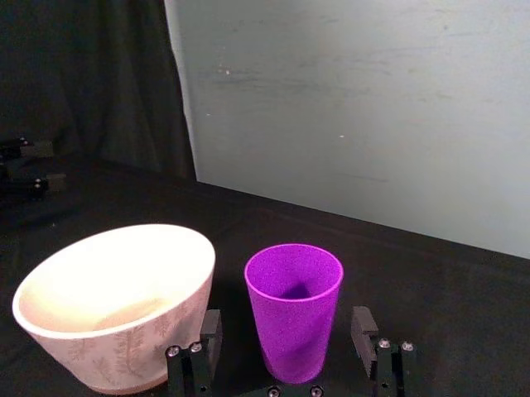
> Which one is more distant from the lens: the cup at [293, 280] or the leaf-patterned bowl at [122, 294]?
the leaf-patterned bowl
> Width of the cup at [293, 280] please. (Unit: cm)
5.3 cm
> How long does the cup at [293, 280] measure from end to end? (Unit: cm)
9.5 cm
